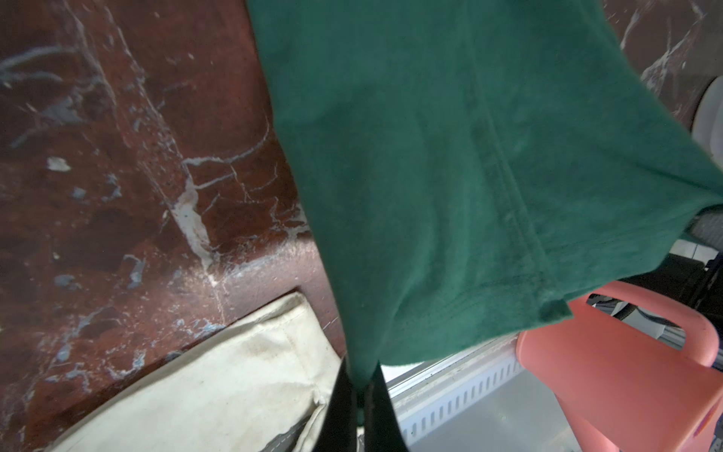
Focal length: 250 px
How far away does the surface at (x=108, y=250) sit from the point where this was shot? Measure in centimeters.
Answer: 11.6 centimeters
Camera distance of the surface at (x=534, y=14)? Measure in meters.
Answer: 0.120 meters
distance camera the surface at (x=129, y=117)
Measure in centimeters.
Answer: 10.8 centimeters
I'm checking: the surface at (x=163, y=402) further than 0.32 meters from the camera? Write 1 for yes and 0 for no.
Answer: 0
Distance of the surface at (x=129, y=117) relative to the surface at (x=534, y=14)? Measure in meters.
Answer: 0.188 meters
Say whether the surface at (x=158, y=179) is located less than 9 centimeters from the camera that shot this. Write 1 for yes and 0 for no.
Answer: 0
